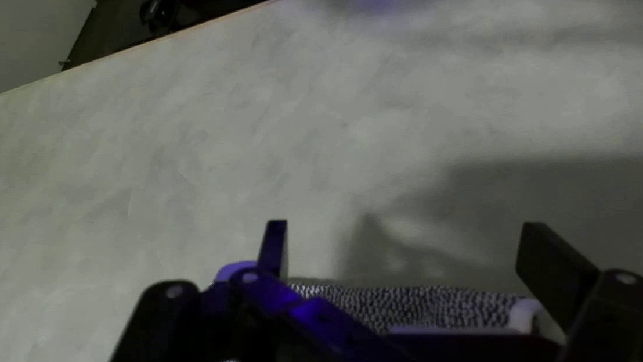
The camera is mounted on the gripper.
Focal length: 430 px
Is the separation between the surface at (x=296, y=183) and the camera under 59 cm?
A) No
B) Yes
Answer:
B)
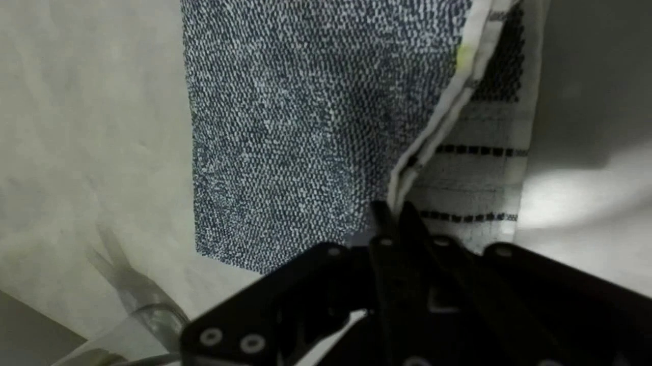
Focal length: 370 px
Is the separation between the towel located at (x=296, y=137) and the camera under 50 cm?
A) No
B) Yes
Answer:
B)
